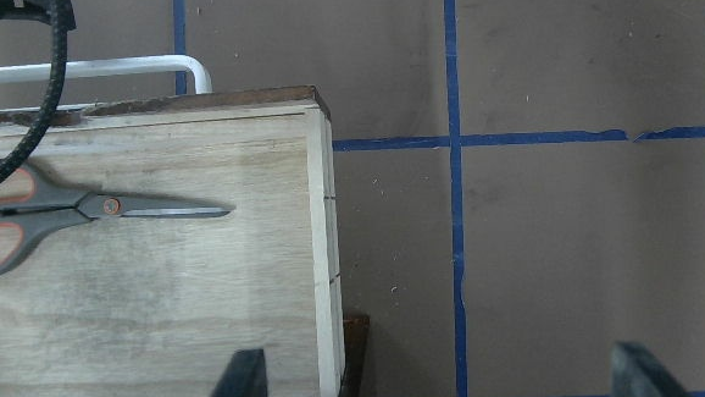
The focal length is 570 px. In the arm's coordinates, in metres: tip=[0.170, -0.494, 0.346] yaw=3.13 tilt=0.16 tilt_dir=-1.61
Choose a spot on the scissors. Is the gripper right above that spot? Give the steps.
Scissors: pixel (37, 208)
Spot straight below the gripper: (409, 240)
Gap right in the picture ≈ -0.257 m
Gap up in the picture ≈ 0.038 m
Picture right, in the arm's axes = (cos(yaw), sin(yaw)) = (cos(3.13), sin(3.13)) = (-1.000, 0.012)
Picture up, in the arm's axes = (-sin(yaw), cos(yaw)) = (-0.012, -1.000)
Move = gap right × picture right + gap up × picture up = -0.257 × (-1.000, 0.012) + 0.038 × (-0.012, -1.000) = (0.257, -0.041) m
Goal = tip + move = (0.170, -0.494) + (0.257, -0.041) = (0.427, -0.535) m
Length of the move = √(0.257² + (-0.041)²) = 0.260 m
Lined up (within 0.02 m)? 0.260 ≥ 0.02, so no
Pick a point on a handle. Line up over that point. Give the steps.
Handle: pixel (22, 231)
Spot straight below the gripper: (409, 240)
Gap right in the picture ≈ -0.268 m
Gap up in the picture ≈ 0.023 m
Picture right, in the arm's axes = (cos(yaw), sin(yaw)) = (cos(3.13), sin(3.13)) = (-1.000, 0.012)
Picture up, in the arm's axes = (-sin(yaw), cos(yaw)) = (-0.012, -1.000)
Move = gap right × picture right + gap up × picture up = -0.268 × (-1.000, 0.012) + 0.023 × (-0.012, -1.000) = (0.268, -0.026) m
Goal = tip + move = (0.170, -0.494) + (0.268, -0.026) = (0.438, -0.520) m
Length of the move = √(0.268² + (-0.026)²) = 0.269 m
Lined up before moving (within 0.02 m)? 0.269 ≥ 0.02, so no
